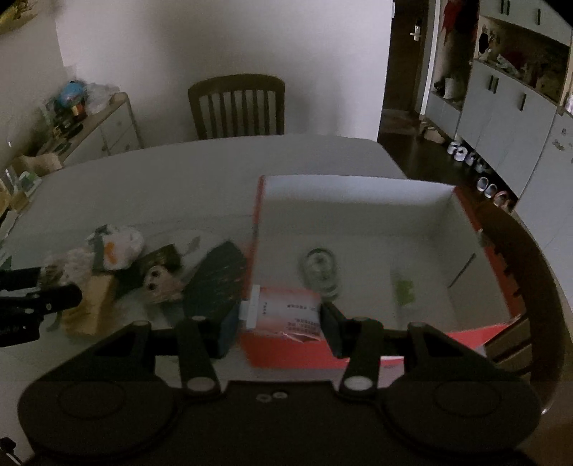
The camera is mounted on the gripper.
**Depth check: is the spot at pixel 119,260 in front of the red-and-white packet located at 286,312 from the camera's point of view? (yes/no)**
no

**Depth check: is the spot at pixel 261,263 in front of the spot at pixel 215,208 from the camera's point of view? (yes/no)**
yes

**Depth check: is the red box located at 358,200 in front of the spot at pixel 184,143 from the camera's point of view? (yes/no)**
yes

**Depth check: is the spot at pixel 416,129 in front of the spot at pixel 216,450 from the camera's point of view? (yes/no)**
no

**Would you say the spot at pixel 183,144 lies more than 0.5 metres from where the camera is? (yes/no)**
yes

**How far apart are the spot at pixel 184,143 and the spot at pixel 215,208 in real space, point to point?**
0.298 metres

